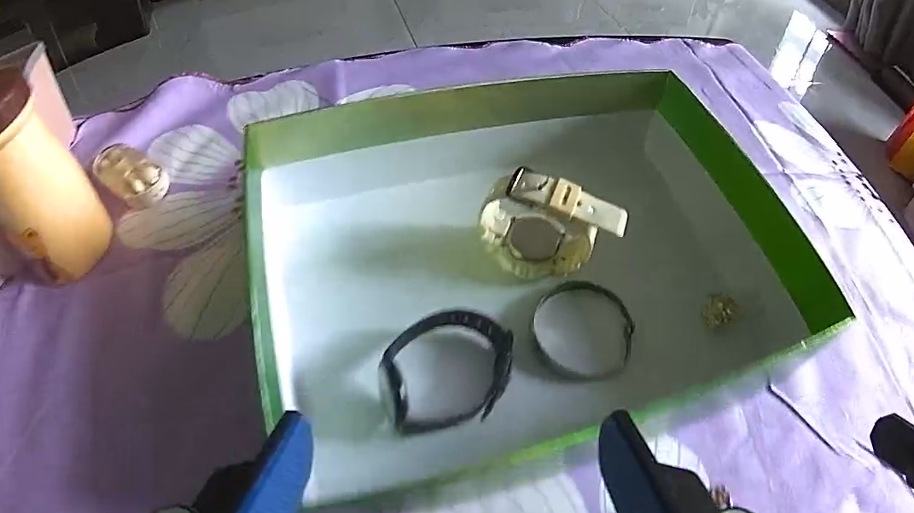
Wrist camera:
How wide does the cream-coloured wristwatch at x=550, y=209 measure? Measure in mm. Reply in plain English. About 64mm, judging by the image.
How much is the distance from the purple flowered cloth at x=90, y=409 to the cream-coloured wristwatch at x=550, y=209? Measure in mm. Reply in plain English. About 275mm apart.
